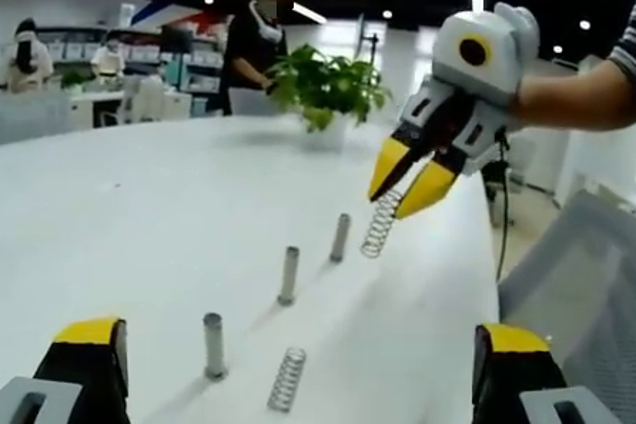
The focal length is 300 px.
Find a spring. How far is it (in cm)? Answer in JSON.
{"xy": [281, 396], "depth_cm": 16.5}
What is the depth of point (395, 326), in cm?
24.8
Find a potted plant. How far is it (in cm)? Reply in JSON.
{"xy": [335, 89], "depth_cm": 86.8}
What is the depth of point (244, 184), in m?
0.554
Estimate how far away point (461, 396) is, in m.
0.167
